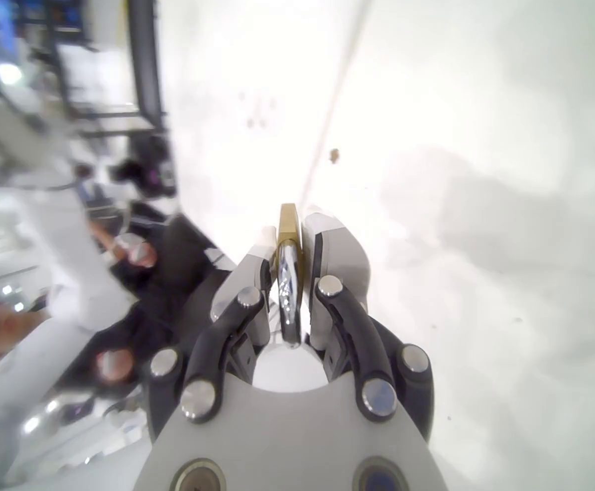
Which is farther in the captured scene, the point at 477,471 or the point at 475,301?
the point at 477,471

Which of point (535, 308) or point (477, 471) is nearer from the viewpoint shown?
point (535, 308)

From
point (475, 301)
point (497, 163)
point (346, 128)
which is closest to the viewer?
point (497, 163)

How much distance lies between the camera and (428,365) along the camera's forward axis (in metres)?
0.073

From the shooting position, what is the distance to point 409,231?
191 mm

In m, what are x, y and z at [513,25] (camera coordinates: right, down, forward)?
(0.114, -0.115, 0.108)

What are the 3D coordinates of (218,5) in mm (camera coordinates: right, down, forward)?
(-93, -282, 255)

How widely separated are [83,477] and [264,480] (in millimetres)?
398

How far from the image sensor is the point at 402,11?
141 mm

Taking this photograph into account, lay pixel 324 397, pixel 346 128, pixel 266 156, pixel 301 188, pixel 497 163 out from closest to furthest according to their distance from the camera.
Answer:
pixel 324 397
pixel 497 163
pixel 346 128
pixel 301 188
pixel 266 156

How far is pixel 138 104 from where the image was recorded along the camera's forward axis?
1178 mm

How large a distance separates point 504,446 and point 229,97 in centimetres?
45.9

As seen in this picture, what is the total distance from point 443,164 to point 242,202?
0.271m

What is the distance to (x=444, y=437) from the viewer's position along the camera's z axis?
228 mm

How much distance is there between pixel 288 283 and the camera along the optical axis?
0.097 metres

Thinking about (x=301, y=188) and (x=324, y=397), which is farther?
(x=301, y=188)

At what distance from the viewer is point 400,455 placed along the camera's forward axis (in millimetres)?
51

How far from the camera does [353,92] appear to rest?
0.604 ft

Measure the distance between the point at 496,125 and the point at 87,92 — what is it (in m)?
4.780

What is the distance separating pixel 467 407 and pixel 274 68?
363 mm

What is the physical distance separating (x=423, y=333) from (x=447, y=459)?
0.147 meters

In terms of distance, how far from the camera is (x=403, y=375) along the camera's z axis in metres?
0.069

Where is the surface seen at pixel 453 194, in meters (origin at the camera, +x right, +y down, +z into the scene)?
(0.106, -0.034, 0.160)
